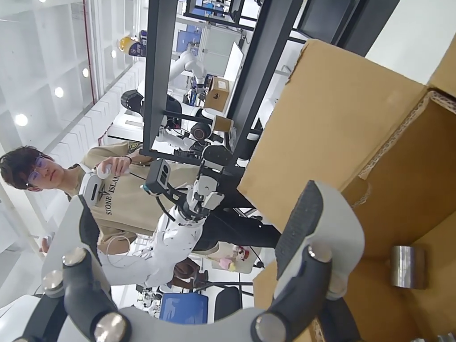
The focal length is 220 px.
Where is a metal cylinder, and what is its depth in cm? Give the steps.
Location: (406, 259)
Edge pixels: (408, 246), (408, 288)
Size in pixels = 288 − 246 = 42 px
True size ≈ 5.0 cm
Depth = focal length × true size / size in pixels = 220 × 5.0 / 42 = 26.2 cm
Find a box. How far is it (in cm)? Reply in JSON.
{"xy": [218, 94], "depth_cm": 168.9}
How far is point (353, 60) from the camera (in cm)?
18.0
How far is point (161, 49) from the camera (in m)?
0.666
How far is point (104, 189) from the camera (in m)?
0.894
